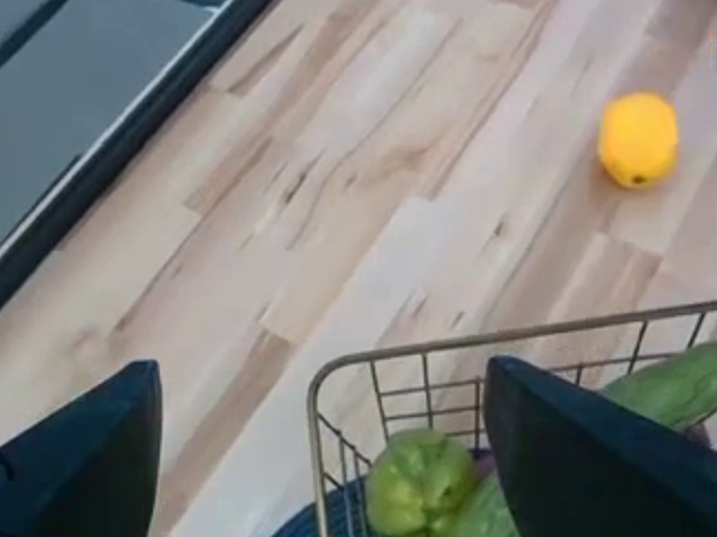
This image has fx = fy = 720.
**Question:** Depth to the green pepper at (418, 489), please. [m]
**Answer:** That's 0.34 m.

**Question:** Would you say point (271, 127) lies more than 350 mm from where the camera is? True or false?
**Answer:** True.

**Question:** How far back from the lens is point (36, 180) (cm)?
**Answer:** 175 cm, roughly.

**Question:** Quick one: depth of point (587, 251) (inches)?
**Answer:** Depth: 20 in.

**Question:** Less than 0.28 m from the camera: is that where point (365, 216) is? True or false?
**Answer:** False.

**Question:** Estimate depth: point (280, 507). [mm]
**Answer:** Its depth is about 444 mm.

